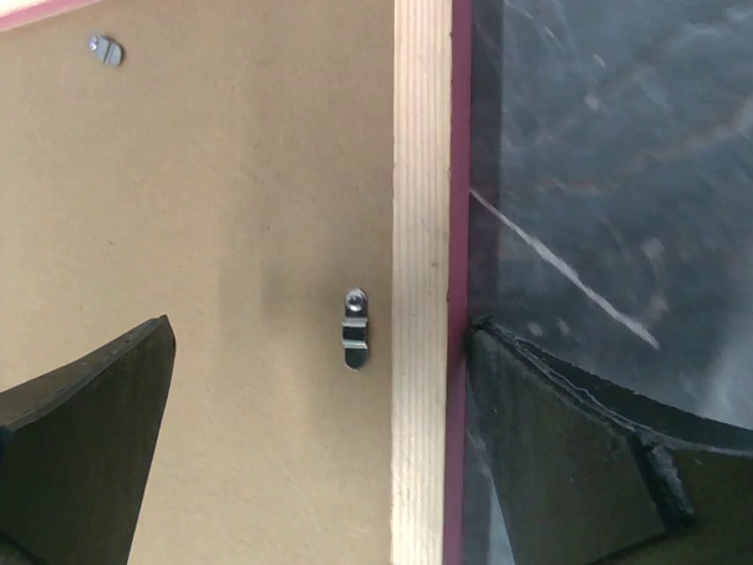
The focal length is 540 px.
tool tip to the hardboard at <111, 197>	4.4 in
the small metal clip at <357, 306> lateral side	Right
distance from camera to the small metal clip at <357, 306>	6.4 in
